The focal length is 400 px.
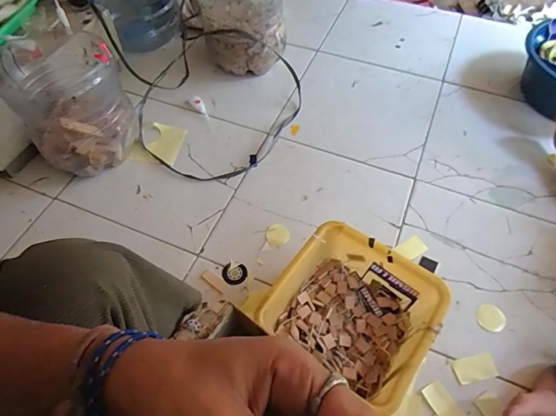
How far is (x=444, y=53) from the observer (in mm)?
1238

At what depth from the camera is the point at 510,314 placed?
82.8 cm

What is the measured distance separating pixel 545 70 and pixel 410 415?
0.916 m

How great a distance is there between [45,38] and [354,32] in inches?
35.41

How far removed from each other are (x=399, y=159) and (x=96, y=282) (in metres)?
0.854

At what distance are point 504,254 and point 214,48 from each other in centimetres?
91.7

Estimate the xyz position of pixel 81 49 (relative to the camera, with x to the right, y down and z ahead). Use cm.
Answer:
(-46.9, -37.8, 94.9)

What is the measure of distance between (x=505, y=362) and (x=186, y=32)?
1117mm

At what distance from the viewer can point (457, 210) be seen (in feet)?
3.123

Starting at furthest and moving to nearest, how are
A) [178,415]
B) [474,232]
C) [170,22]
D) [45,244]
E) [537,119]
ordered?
[170,22] → [537,119] → [474,232] → [45,244] → [178,415]

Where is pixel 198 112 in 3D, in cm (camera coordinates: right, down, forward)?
(-22.4, -26.9, 112.9)

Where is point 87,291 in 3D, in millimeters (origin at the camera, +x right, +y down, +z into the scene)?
(-155, 68, 328)

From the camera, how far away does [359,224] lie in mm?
936

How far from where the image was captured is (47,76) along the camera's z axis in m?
0.906

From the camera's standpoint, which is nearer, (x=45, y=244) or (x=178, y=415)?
(x=178, y=415)

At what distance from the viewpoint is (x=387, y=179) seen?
39.16 inches

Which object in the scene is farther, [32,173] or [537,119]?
[537,119]

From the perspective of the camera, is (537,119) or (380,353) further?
(537,119)

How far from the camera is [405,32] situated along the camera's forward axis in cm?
130.9

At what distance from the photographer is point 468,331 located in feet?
2.655

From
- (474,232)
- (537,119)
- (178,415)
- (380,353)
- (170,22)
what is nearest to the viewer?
(178,415)

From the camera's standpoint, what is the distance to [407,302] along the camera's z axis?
78.9 centimetres

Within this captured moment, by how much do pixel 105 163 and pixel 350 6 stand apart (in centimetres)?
99.0
